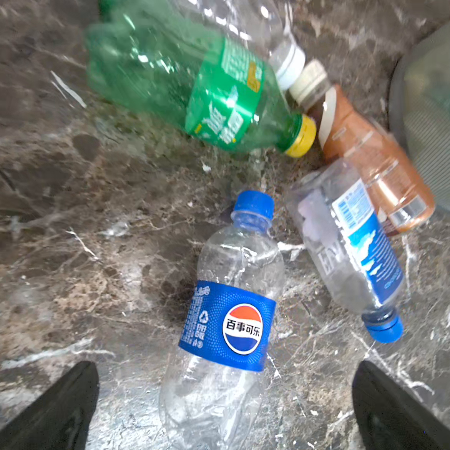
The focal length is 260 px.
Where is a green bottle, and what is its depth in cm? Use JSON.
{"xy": [167, 68], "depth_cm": 14.7}
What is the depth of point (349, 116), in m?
0.223
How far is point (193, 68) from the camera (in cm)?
14.9
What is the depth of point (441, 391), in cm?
33.5
